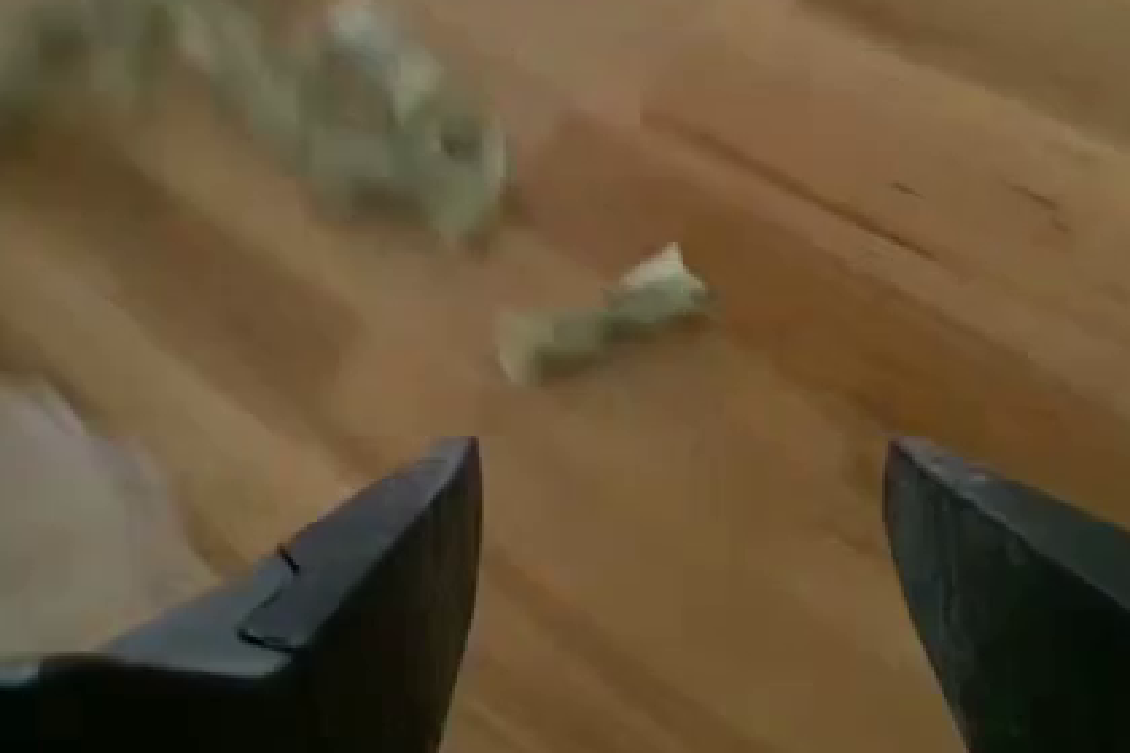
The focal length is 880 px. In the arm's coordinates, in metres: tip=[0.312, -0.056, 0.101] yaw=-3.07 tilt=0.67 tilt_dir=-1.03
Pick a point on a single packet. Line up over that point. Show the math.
Single packet: pixel (604, 315)
Where the gripper would land: (811, 492)
Offset right in the image ≈ -0.052 m
Offset up in the image ≈ 0.047 m
Image right, in the arm's axes = (cos(yaw), sin(yaw)) = (cos(-3.07), sin(-3.07)) = (-0.997, -0.072)
Image up, in the arm's axes = (-sin(yaw), cos(yaw)) = (0.072, -0.997)
Move = offset right × image right + offset up × image up = -0.052 × (-0.997, -0.072) + 0.047 × (0.072, -0.997) = (0.055, -0.043) m
Goal = tip + move = (0.312, -0.056) + (0.055, -0.043) = (0.367, -0.099) m
Distance to move = √(0.055² + (-0.043)²) = 0.070 m
Lined up before the move (within 0.02 m)? 0.070 ≥ 0.02, so no
